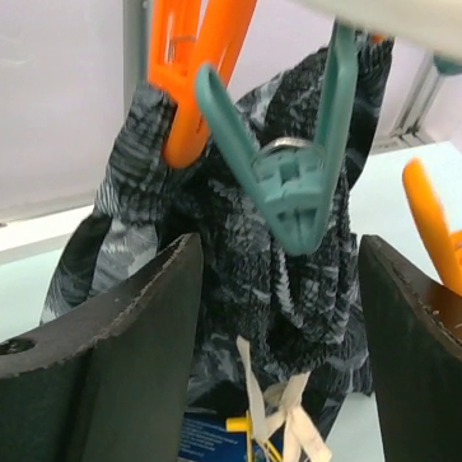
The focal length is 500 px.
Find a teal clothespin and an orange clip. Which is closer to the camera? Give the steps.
Teal clothespin: pixel (289, 176), depth ≈ 12.5 cm
Orange clip: pixel (182, 49), depth ≈ 14.9 cm
Compare the depths: 12.5 < 14.9
Answer: teal clothespin
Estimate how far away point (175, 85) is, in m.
0.15
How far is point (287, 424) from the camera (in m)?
0.32
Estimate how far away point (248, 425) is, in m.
0.32
